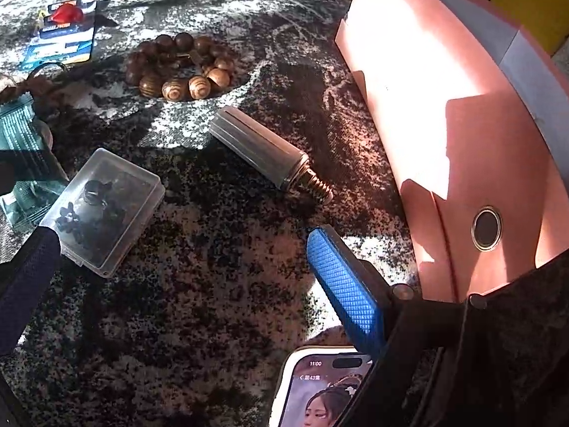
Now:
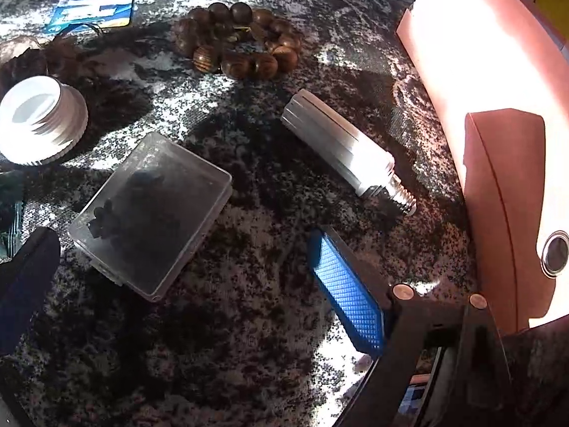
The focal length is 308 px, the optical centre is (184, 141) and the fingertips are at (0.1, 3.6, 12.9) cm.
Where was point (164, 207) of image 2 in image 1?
[112, 206]
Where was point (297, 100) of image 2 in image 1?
[221, 115]
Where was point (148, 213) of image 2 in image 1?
[100, 211]
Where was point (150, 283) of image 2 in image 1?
[103, 263]
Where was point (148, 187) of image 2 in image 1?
[99, 191]
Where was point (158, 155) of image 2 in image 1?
[106, 166]
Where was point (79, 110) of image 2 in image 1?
[47, 135]
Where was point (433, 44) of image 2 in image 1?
[365, 49]
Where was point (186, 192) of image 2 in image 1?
[126, 192]
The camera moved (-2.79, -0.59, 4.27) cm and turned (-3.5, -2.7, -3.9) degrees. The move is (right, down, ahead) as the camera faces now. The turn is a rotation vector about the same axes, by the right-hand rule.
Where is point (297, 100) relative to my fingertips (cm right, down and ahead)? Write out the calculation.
Match in image 1: (221, 115)
Lens distortion: too large to triangulate
Estimated depth ≈ 16.7 cm
Right of the camera ≈ 6.5 cm
Down from the camera ≈ -2.4 cm
From the fingertips = (right, down, depth) - fingertips = (6.5, -2.4, 16.7) - (0.1, 3.6, 12.9) = (6.4, -6.0, 3.8) cm
Between the fingers? no
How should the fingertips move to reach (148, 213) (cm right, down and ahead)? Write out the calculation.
Match in image 1: (100, 211)
Lens distortion: too large to triangulate
Estimated depth ≈ 12.9 cm
Right of the camera = (x - centre x) · depth / focal length = (148 - 184) · 12.9 / 308 = -1.5 cm
Down from the camera = (y - centre y) · depth / focal length = (213 - 141) · 12.9 / 308 = 3.0 cm
From the fingertips = (right, down, depth) - fingertips = (-1.5, 3.0, 12.9) - (0.1, 3.6, 12.9) = (-1.6, -0.6, 0.0) cm
Between the fingers? yes
